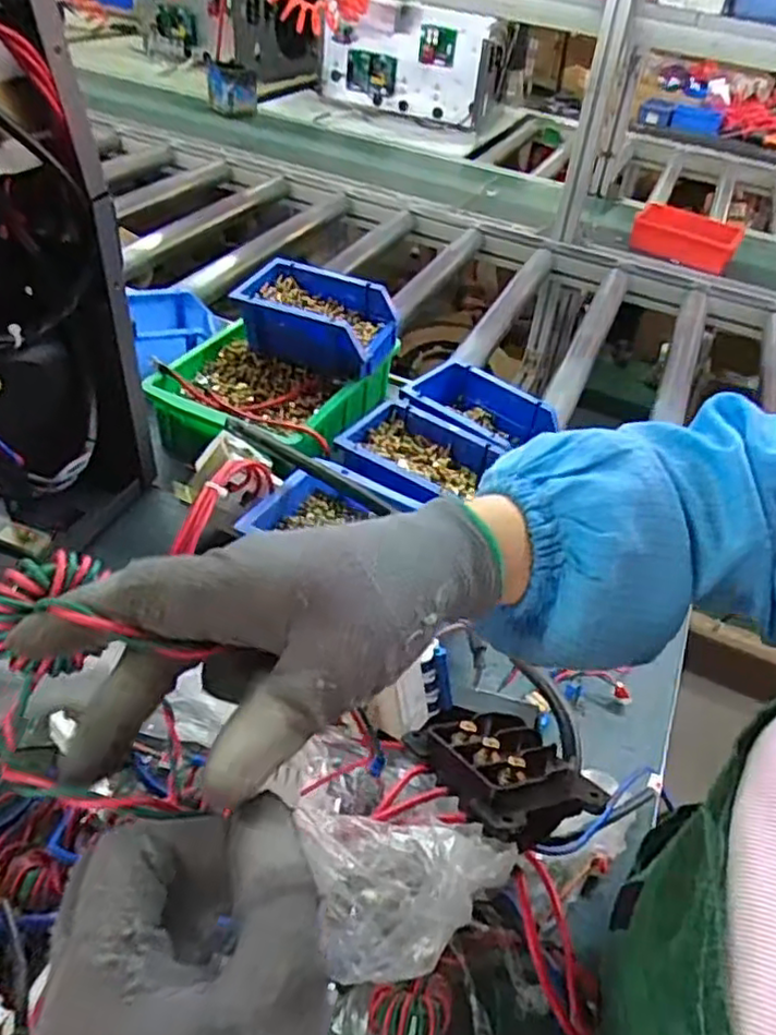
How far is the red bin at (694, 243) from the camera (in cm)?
135.0
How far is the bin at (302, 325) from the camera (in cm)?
77.9
